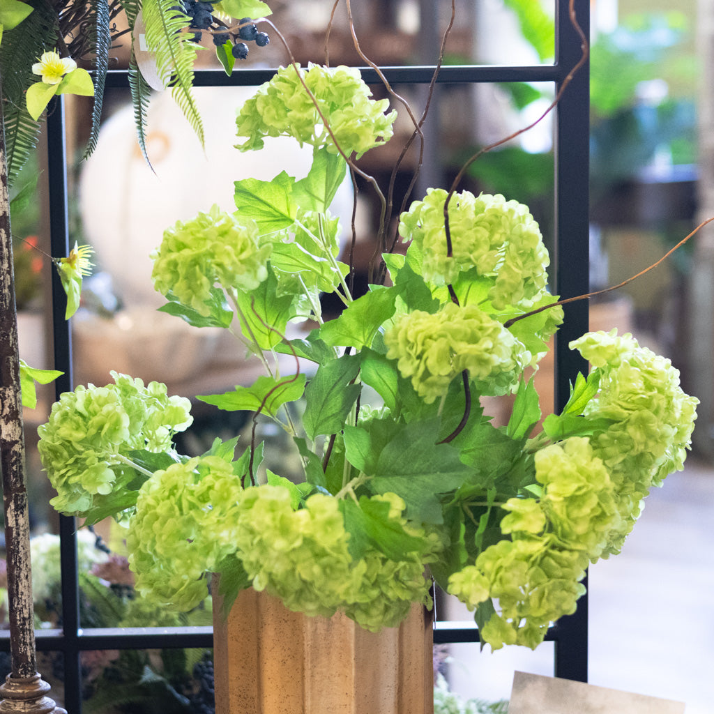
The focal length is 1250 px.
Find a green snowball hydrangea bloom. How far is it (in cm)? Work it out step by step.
Location: (636, 420)
Opposite edges: (620, 548), (628, 334)
Size in pixels = √((628 − 620)² + (548 − 334)²) = 214 px
True size ≈ 19.0 cm
Depth = focal length × true size ÷ size in pixels = 1250 × 19.0 ÷ 214 = 111.0 cm
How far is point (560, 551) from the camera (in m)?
1.035
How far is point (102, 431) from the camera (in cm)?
114.5
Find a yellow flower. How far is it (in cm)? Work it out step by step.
Location: (53, 67)
Opposite edges: (32, 70), (77, 64)
Size in pixels = √((77 − 32)² + (70 − 64)²) = 45 px
True size ≈ 4.2 cm
Depth = focal length × true size ÷ size in pixels = 1250 × 4.2 ÷ 45 = 116.7 cm
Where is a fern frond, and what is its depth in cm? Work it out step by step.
Location: (140, 106)
Opposite edges: (132, 50), (151, 170)
Size in pixels = √((151 − 132)² + (170 − 50)²) = 121 px
True size ≈ 12.0 cm
Depth = focal length × true size ÷ size in pixels = 1250 × 12.0 ÷ 121 = 124.0 cm
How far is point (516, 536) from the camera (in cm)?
103.7
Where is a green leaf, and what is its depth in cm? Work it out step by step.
Location: (259, 395)
Opposite edges: (198, 398), (303, 387)
Size in pixels = √((303 − 198)² + (398 − 387)²) = 106 px
True size ≈ 9.5 cm
Depth = focal length × true size ÷ size in pixels = 1250 × 9.5 ÷ 106 = 112.0 cm
